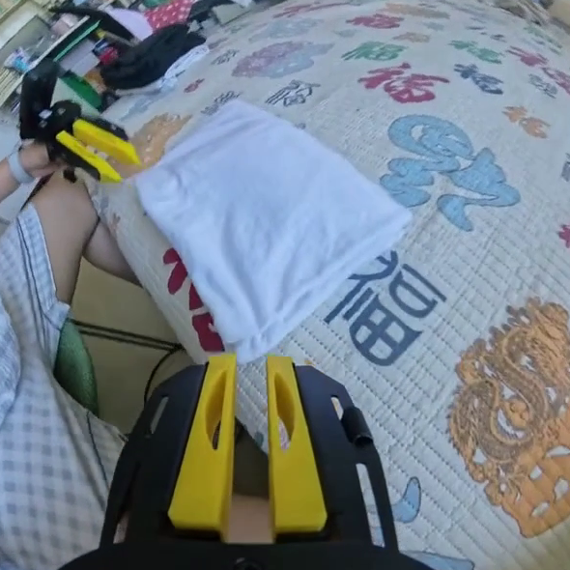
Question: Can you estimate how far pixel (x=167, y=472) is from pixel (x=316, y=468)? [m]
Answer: 0.041

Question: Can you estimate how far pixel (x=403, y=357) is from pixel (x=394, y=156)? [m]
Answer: 0.206

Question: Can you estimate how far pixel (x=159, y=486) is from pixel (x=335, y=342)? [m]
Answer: 0.174

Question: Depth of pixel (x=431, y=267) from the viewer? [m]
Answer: 0.213

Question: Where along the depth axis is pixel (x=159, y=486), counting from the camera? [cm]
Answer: 5.0

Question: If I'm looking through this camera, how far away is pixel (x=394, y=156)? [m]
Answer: 0.268

